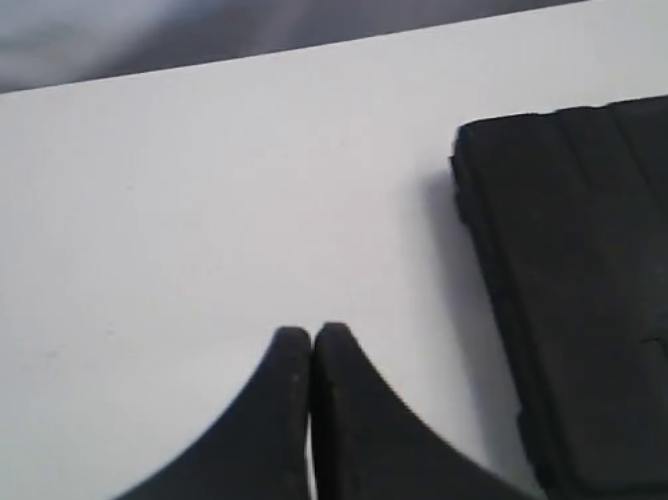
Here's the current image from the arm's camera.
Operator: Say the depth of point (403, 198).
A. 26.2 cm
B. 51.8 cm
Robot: B
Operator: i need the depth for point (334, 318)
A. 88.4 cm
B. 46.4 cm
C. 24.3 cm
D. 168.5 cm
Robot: B
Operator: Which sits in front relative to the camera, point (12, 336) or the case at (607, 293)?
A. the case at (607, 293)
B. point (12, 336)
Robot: A
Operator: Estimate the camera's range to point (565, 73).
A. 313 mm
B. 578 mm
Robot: B
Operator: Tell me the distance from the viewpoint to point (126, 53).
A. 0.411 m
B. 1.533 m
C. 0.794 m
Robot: C
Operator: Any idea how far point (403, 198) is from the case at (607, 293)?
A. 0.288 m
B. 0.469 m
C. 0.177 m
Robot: C
